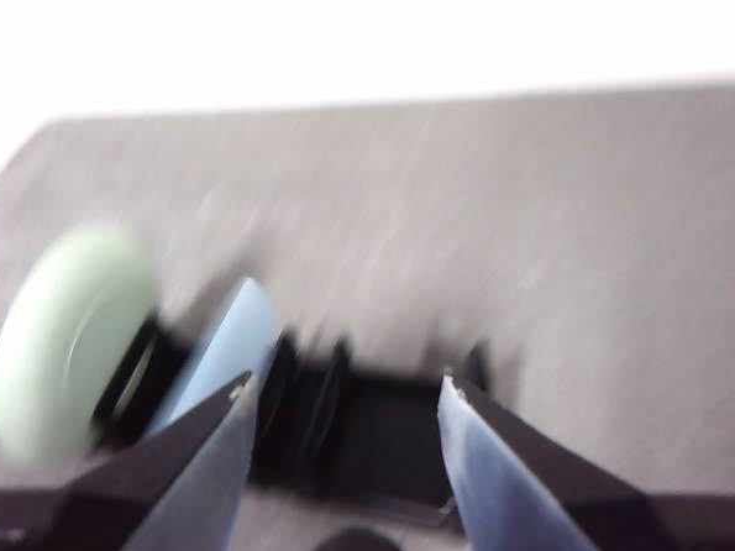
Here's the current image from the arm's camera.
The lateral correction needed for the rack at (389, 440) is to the right.
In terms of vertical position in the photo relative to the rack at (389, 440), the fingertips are further up.
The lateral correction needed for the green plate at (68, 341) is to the left.
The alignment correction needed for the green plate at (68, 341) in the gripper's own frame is 8.0 inches to the left and 4.6 inches down.
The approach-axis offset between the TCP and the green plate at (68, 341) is 9.7 inches.
